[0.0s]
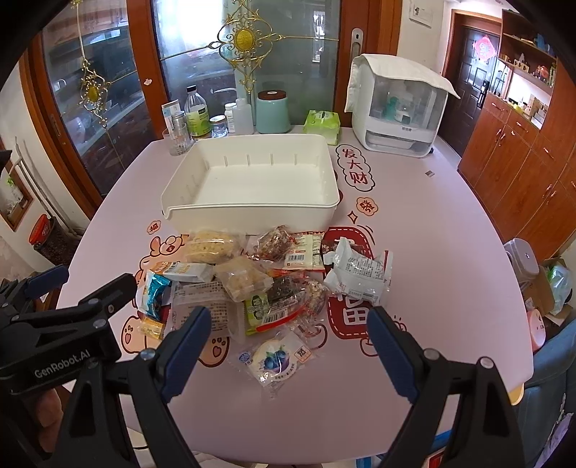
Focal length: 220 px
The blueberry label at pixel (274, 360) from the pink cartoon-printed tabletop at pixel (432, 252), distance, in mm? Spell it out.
three hundred sixty-four millimetres
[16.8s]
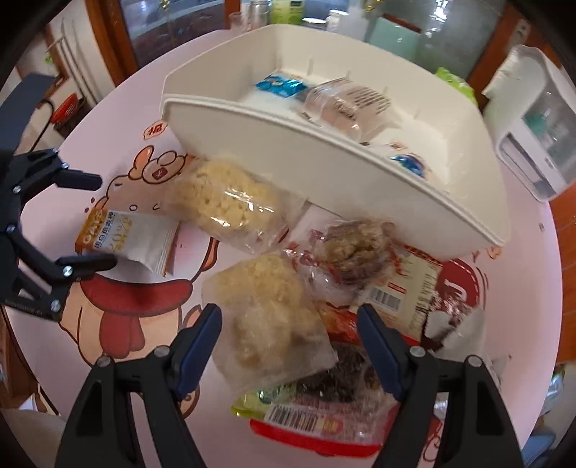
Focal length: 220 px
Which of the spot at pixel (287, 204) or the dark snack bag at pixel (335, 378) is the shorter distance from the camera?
the dark snack bag at pixel (335, 378)
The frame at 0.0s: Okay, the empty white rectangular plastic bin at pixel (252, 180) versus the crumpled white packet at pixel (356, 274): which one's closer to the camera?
the crumpled white packet
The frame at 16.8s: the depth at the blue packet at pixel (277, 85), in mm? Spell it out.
two hundred twenty-eight millimetres
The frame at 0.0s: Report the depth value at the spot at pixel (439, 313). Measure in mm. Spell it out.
three hundred ten millimetres
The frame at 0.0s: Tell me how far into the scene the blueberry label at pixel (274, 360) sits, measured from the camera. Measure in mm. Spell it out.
two hundred forty-eight millimetres
